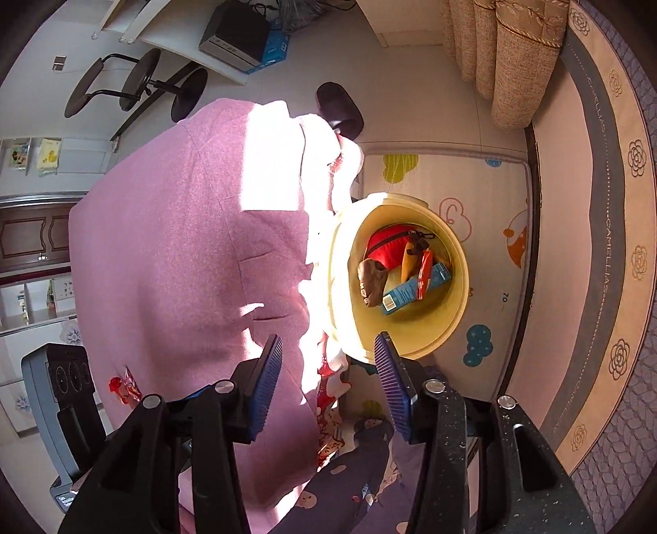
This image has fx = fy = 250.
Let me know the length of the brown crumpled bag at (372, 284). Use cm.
11.5 centimeters
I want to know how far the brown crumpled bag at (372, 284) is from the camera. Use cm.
60.2 centimeters
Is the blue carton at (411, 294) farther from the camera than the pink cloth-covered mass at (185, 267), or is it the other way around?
the blue carton
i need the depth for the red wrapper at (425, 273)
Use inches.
20.4 inches
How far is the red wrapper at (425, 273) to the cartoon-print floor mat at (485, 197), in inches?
10.4 inches
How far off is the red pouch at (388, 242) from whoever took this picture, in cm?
59.3 centimeters
